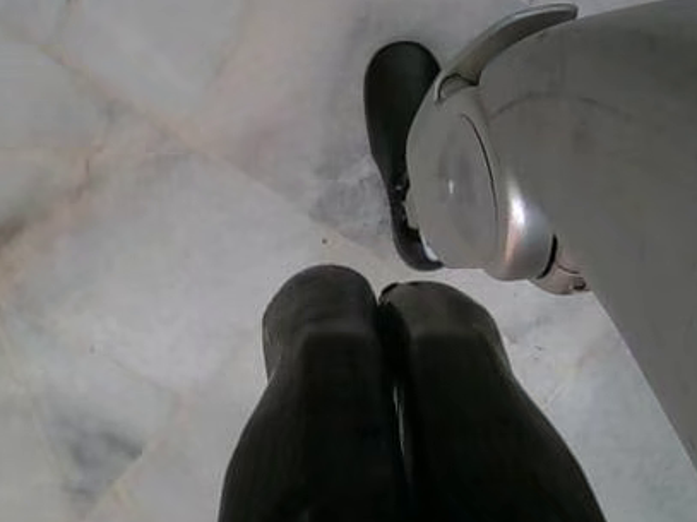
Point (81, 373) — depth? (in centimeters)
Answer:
67.4 cm
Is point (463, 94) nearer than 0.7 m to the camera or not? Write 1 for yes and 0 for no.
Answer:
1
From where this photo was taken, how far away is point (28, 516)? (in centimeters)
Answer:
71.9 cm
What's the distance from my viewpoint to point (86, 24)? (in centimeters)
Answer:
59.0 cm
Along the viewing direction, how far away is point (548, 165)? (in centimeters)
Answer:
19.3 cm
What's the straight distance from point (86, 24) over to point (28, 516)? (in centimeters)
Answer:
50.3 cm
